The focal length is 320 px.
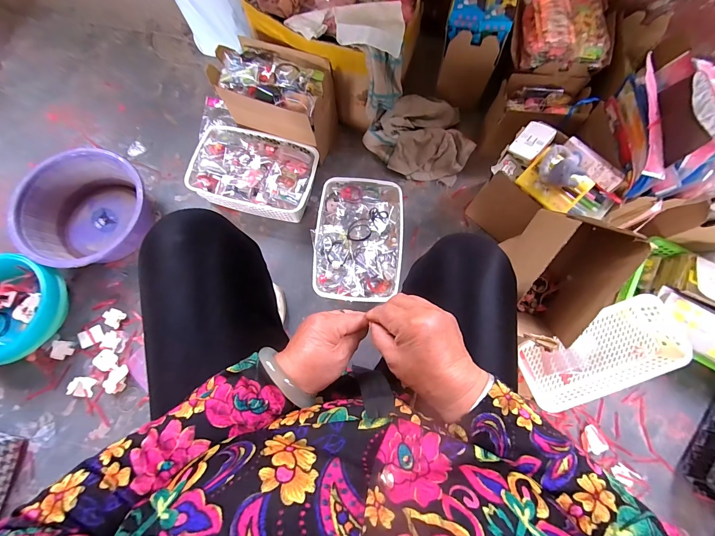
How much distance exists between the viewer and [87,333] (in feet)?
2.524

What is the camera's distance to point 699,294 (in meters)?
0.707

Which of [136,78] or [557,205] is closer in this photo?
[557,205]

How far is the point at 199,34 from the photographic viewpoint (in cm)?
92.7

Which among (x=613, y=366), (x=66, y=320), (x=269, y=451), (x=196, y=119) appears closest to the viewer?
(x=269, y=451)

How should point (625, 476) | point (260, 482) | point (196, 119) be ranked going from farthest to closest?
point (196, 119) > point (625, 476) > point (260, 482)

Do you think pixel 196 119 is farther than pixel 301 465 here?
Yes

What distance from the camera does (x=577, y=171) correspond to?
0.589 metres

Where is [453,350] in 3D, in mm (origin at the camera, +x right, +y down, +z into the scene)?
(88, 76, 290)

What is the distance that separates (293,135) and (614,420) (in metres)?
1.025

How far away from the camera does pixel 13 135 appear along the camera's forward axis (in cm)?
89.1

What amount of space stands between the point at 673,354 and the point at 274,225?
870 mm

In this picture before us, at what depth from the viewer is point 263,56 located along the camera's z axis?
719 mm

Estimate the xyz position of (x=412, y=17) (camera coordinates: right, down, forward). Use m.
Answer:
(0.121, -0.554, 0.700)

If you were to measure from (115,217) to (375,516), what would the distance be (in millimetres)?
970

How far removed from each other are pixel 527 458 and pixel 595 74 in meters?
0.909

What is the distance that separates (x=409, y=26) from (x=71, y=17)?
1090 mm

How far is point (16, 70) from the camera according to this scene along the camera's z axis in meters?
0.934

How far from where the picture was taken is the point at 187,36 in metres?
0.984

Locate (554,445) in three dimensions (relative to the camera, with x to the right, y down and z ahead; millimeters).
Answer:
(162, 146, 261)

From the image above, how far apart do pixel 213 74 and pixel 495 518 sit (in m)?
0.873

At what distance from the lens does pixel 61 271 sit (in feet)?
2.558

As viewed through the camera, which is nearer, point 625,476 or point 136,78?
point 625,476
